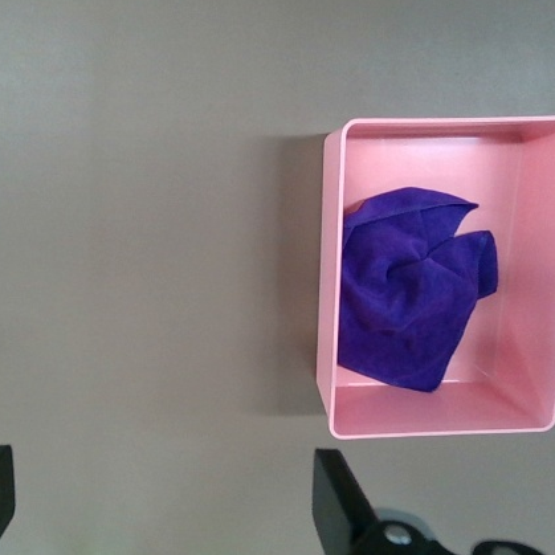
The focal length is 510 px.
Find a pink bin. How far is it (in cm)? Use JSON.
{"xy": [527, 168], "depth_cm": 56.3}
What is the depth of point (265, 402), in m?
0.631
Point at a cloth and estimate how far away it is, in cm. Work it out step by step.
Position in the image: (416, 278)
Edge pixels: (414, 388), (423, 189)
Span in the image = √((423 - 414)² + (388 - 189)²) = 199 px
Real span ≈ 23.8 cm
Depth = focal length · real span / span in the image = 510 · 23.8 / 199 = 61.0 cm
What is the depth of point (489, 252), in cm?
58.5
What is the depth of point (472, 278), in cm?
58.1
